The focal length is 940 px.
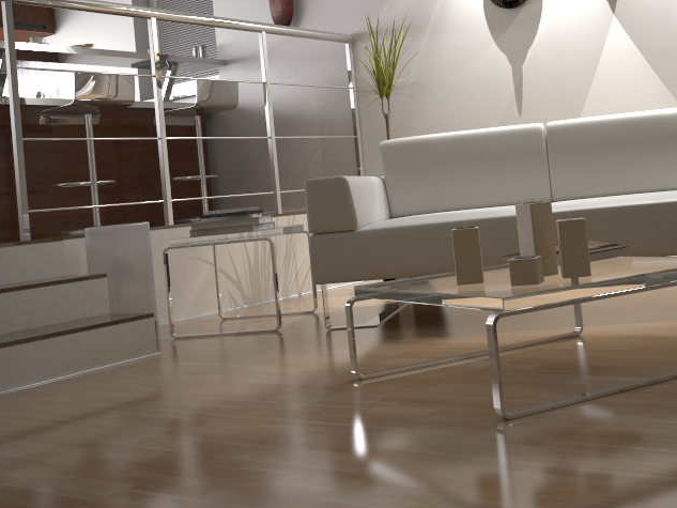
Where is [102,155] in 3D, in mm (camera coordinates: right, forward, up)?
(-1430, 5764, 603)

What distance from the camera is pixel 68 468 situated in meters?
1.98

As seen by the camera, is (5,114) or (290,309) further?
(5,114)

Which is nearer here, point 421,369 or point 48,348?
point 421,369

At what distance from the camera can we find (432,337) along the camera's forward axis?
3.18 m

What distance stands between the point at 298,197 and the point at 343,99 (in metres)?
0.72

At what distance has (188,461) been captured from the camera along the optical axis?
1.93 metres

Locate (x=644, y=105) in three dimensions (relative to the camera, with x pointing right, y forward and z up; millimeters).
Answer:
(1522, 4527, 736)

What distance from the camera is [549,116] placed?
4863mm

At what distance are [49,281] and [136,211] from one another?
2.56m

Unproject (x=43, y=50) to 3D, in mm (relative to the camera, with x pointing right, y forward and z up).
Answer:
(-1646, 5266, 1138)

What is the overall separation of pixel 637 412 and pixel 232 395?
3.63 feet

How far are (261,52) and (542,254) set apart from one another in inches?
123

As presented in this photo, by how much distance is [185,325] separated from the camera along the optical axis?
4.30 meters

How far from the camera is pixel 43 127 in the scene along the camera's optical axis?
5460 mm

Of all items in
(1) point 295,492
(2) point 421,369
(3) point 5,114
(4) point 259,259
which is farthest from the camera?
(3) point 5,114

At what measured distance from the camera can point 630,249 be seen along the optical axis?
3.20 metres

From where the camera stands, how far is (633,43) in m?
4.52

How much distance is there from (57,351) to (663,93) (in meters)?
3.03

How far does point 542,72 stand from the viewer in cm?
486

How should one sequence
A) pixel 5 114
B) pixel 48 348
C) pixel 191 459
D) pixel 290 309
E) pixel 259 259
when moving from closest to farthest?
pixel 191 459 < pixel 48 348 < pixel 290 309 < pixel 259 259 < pixel 5 114

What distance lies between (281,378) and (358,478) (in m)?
1.07

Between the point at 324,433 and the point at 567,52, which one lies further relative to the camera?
the point at 567,52
